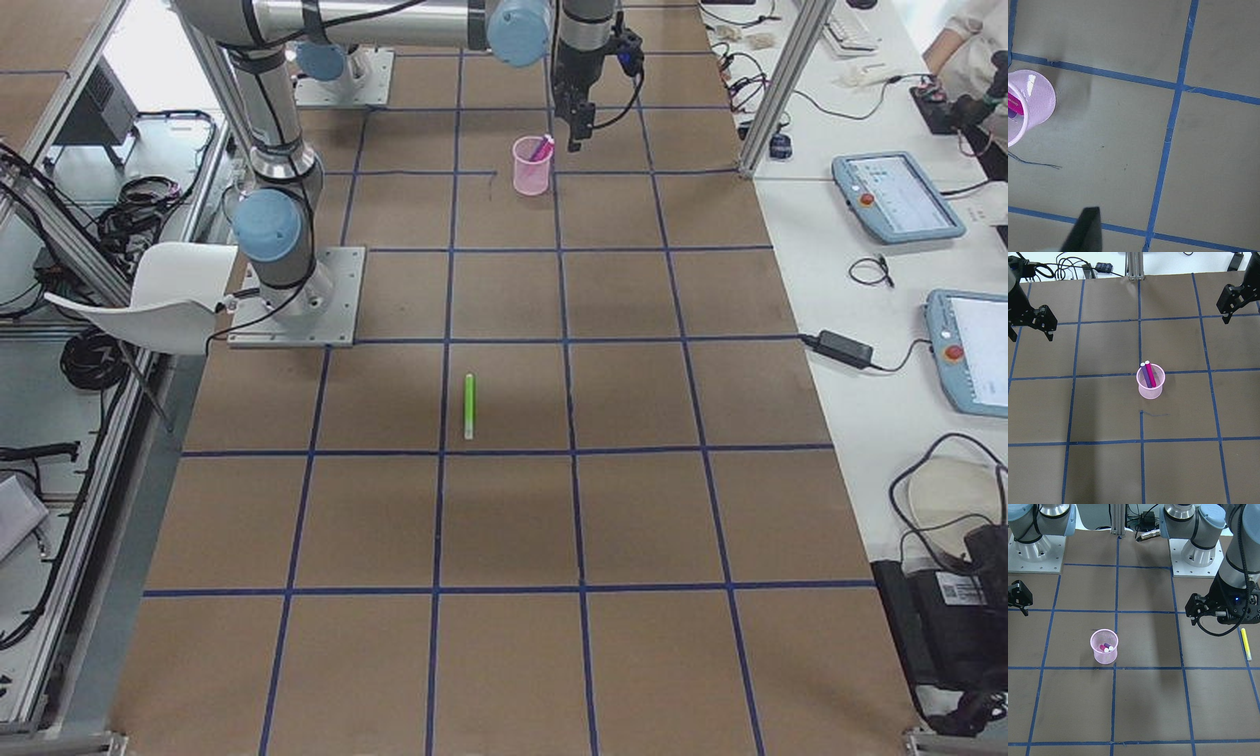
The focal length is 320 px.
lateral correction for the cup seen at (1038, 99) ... 182 mm left
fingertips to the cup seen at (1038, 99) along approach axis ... 245 mm
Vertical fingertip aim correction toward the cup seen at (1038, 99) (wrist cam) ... Up
